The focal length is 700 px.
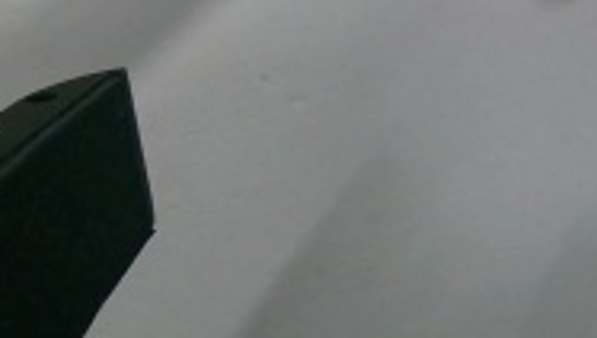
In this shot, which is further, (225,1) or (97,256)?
(225,1)

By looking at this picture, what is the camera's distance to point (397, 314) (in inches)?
4.80

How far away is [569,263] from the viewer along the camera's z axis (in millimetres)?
117

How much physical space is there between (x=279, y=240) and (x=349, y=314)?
0.020m

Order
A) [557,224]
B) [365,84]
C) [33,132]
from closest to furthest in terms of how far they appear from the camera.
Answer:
1. [33,132]
2. [557,224]
3. [365,84]

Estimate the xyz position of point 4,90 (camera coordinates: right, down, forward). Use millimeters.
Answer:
(-63, -18, 164)

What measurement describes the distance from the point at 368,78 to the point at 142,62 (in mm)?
50

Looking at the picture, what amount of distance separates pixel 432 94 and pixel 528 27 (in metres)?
0.025

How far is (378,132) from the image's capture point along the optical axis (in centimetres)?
13.7

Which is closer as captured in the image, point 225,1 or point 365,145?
point 365,145

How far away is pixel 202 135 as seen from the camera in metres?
0.147

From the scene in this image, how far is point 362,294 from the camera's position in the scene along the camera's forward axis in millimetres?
125

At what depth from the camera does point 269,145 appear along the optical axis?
14.2cm

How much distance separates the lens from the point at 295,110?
0.471ft

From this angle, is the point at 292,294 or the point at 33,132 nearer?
the point at 33,132

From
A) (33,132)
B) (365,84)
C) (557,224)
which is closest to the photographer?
(33,132)

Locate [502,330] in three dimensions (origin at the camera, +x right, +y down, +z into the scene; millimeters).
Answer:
(35, 27, 116)

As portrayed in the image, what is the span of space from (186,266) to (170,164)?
0.022 meters

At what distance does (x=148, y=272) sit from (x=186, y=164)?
2.2 cm

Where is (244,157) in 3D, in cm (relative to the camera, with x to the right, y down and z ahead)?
(-1.0, -0.2, 14.2)

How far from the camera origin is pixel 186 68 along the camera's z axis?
0.507 ft

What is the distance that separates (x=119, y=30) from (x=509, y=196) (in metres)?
0.094

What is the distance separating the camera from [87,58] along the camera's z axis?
162 millimetres
